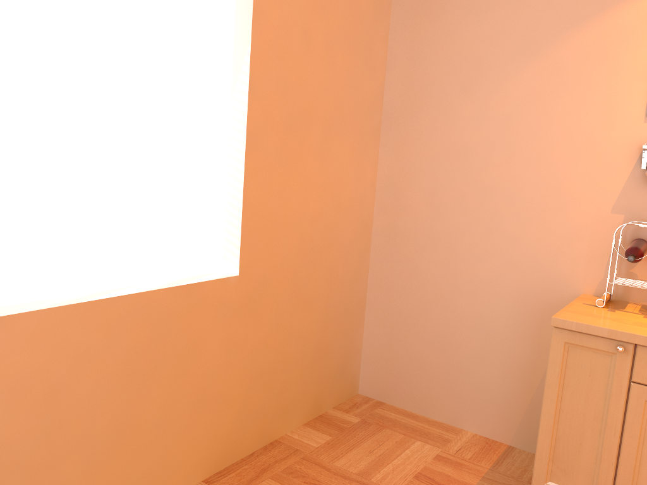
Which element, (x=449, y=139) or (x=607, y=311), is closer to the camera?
(x=607, y=311)

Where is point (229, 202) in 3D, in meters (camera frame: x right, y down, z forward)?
(-0.41, -0.18, 2.46)

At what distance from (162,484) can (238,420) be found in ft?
1.47

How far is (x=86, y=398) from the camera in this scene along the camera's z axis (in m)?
1.92

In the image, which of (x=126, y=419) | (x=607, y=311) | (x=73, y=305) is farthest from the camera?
(x=607, y=311)

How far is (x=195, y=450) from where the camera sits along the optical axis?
2391 mm

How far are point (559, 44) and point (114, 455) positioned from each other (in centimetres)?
265

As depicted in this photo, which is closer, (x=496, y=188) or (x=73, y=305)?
(x=73, y=305)

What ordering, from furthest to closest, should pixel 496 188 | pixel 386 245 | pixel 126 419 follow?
pixel 386 245 → pixel 496 188 → pixel 126 419

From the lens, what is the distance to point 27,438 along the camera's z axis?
1.77m

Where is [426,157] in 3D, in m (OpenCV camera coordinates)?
(0.58, -0.48, 3.13)

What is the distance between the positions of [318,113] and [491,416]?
1852mm

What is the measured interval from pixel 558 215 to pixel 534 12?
1.00 metres

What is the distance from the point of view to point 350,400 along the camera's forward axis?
341cm

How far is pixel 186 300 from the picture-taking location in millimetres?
2229

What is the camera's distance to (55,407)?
1831 millimetres

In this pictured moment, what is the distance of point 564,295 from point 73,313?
7.27ft

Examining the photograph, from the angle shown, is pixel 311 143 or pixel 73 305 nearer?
pixel 73 305

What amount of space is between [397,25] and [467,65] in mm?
504

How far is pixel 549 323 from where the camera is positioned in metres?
2.82

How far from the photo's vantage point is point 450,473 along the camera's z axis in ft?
8.73

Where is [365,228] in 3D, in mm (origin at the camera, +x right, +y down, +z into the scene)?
(248, -84, 3302)

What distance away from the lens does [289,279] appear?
276 cm
